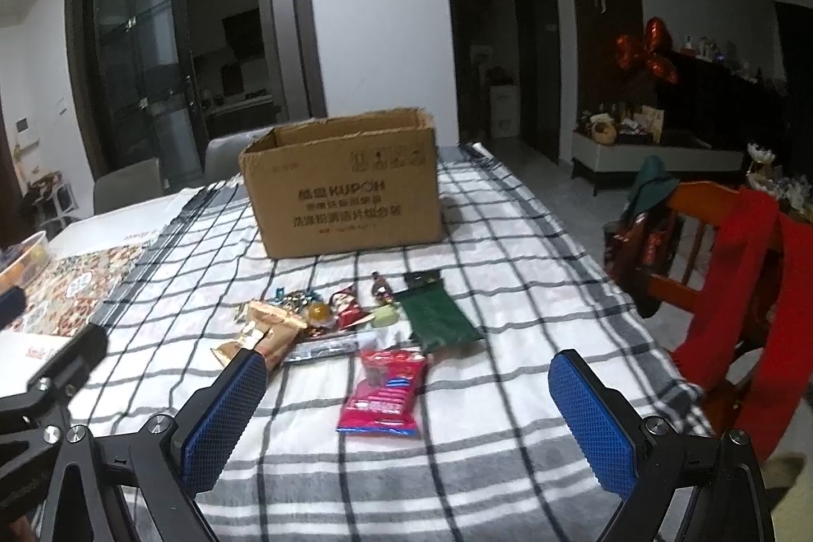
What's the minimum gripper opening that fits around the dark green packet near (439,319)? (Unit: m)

0.046m wide.

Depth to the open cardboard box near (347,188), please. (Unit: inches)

It's 15.3in away.

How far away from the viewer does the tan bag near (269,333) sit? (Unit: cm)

It's about 27.6cm away.

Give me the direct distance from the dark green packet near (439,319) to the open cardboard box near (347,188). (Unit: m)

I get 0.189m.

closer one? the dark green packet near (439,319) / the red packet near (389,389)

The closer one is the red packet.

